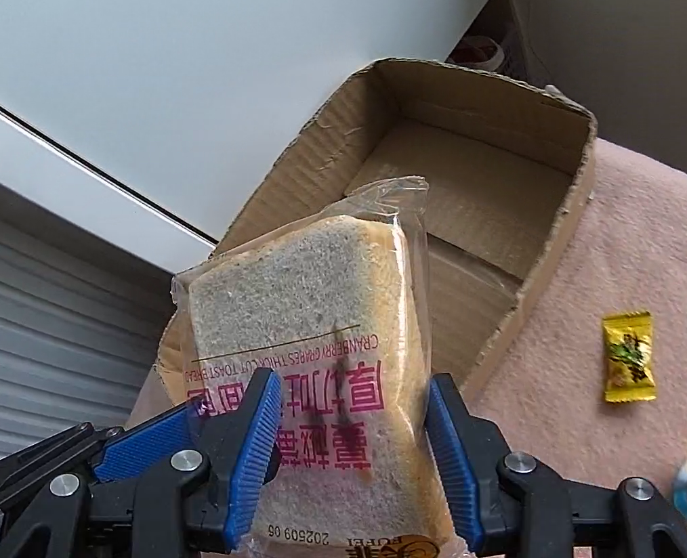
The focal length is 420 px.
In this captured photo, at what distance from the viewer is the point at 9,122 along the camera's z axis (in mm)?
188

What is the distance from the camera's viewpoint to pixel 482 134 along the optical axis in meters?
0.26

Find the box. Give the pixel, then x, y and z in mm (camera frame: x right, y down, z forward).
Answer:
(549,255), at (90, -10, 167)

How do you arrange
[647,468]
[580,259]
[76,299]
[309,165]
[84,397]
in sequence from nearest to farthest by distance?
[647,468]
[580,259]
[309,165]
[76,299]
[84,397]

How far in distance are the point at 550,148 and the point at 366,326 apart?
183 mm

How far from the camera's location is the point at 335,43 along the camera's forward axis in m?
0.35

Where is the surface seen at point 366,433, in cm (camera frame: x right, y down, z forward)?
(0.6, 4.1, 10.7)

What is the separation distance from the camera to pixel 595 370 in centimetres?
18.8

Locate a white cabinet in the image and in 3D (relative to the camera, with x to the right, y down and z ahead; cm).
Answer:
(142,18), at (-14.1, -18.2, 22.5)

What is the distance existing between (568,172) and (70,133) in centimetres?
32.5

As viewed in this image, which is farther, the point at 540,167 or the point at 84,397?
the point at 84,397

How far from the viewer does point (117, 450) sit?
12.7 centimetres

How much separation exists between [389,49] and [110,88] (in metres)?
0.30

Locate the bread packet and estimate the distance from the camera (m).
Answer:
(305, 309), 0.121 m

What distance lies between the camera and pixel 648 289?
18.6 centimetres

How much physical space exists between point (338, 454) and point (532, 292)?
0.12 meters

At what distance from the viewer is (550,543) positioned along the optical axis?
0.05 metres

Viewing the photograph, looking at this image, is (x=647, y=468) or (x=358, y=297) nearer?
(x=358, y=297)

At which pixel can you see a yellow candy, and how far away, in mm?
(628,358), 173 mm

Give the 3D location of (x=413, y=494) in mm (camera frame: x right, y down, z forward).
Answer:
(19, 58, 100)

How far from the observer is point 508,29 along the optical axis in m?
0.61
